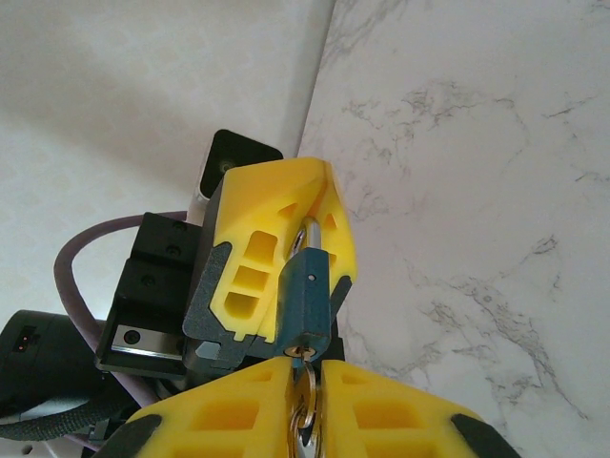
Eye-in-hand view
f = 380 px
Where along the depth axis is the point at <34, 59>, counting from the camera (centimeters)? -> 53.1 cm.
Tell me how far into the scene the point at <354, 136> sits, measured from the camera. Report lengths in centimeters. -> 42.8 cm.
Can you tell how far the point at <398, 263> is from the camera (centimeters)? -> 30.3 cm.
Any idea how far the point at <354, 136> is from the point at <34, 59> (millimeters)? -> 474 mm.
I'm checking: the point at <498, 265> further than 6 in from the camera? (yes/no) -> Yes.
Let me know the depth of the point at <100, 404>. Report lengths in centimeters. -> 18.3 cm.
